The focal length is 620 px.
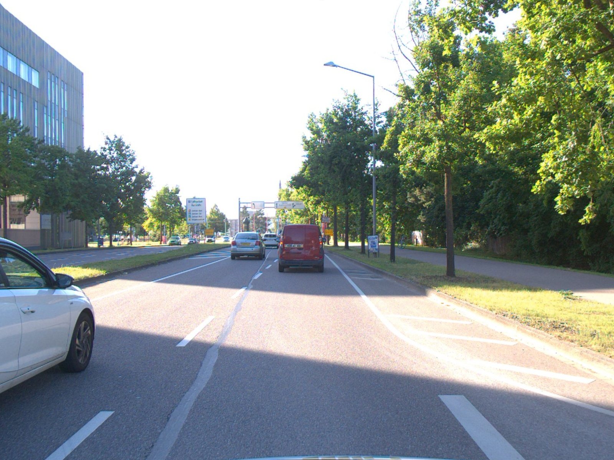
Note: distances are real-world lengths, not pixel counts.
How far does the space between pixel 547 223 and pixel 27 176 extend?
123 ft

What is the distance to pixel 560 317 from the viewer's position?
10433mm

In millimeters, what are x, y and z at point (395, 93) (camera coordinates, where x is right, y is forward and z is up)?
(2743, 19046, 4018)

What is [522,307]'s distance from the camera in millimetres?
11430

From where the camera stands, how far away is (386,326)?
10257 mm

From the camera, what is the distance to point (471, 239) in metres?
57.5

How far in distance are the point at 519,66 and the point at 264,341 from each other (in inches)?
224

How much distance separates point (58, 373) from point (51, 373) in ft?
0.38

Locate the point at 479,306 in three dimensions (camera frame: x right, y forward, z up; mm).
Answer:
(3310, 11809, -1393)

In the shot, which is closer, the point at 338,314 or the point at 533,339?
the point at 533,339

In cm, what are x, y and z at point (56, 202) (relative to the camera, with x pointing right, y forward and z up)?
(-2296, 5727, 235)

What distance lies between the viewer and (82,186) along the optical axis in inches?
2572

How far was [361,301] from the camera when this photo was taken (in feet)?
45.5

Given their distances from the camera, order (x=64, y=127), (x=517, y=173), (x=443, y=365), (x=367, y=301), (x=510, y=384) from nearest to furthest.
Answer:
1. (x=510, y=384)
2. (x=443, y=365)
3. (x=367, y=301)
4. (x=517, y=173)
5. (x=64, y=127)

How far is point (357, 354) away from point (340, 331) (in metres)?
1.83

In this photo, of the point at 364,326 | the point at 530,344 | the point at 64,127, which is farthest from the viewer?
the point at 64,127

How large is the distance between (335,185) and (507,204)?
67.3 ft

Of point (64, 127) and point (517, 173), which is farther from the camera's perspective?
point (64, 127)

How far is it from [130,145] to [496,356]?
2924 inches

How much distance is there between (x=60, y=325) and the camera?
6094 millimetres

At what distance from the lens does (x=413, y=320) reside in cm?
1092

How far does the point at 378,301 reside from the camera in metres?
13.8

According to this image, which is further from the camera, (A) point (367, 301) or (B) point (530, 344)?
(A) point (367, 301)
